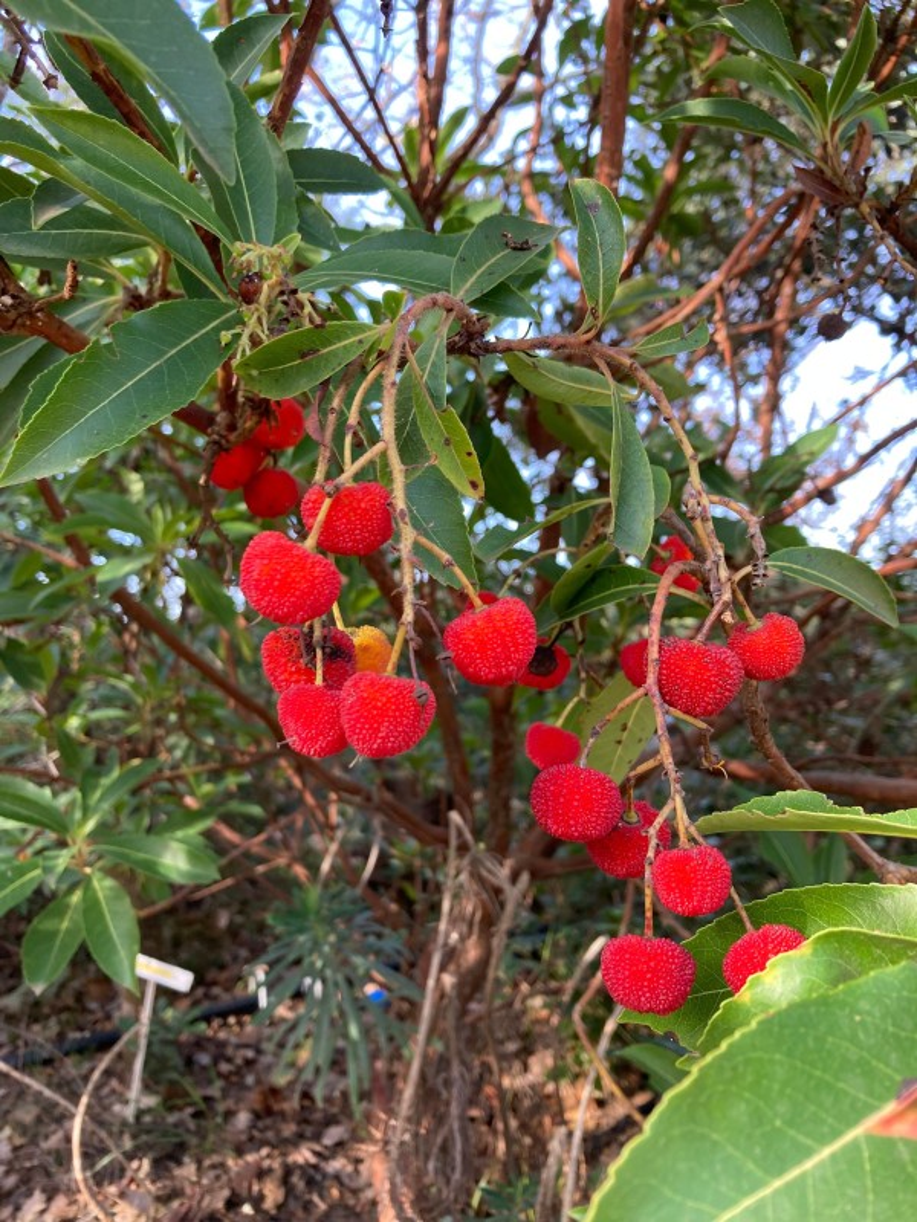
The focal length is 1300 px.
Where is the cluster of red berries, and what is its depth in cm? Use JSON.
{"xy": [252, 459], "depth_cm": 39.6}
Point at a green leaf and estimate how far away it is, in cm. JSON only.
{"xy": [598, 245], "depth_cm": 34.2}
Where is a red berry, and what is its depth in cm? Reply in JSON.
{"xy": [288, 579], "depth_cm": 28.0}
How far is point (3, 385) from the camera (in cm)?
37.8
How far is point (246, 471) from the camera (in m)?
0.396
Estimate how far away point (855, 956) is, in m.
0.240
